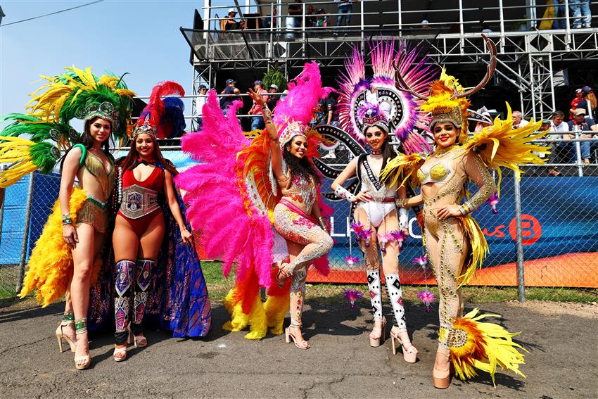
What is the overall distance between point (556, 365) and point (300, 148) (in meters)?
2.89

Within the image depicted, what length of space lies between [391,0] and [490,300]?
11.1 metres

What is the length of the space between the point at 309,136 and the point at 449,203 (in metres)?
1.65

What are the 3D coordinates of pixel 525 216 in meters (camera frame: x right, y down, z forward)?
(3.49, 0.26, 5.54)

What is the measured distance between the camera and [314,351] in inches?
128

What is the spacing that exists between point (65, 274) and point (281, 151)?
2.28m

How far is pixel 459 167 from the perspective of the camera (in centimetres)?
279

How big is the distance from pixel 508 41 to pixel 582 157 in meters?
6.70

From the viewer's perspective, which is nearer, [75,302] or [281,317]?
[75,302]

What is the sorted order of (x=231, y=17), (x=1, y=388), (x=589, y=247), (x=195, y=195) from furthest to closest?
(x=231, y=17)
(x=589, y=247)
(x=195, y=195)
(x=1, y=388)

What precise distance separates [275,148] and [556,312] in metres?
4.11

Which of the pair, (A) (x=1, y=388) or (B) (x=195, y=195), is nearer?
(A) (x=1, y=388)

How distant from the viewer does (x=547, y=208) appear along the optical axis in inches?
217

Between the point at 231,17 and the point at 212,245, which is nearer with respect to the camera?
the point at 212,245

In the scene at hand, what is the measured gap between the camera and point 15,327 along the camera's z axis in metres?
4.01

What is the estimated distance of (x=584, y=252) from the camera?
537 cm

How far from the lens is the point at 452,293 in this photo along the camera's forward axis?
2.71m

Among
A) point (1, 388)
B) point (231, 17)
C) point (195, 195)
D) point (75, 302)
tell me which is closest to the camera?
point (1, 388)

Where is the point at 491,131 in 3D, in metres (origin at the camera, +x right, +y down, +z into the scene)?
(1.42, -0.50, 2.65)

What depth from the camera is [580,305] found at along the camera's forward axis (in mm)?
4832

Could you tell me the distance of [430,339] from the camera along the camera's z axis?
358 centimetres

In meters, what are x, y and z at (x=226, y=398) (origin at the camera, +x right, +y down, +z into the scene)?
(-0.49, 1.33, 2.41)

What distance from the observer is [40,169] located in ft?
11.5
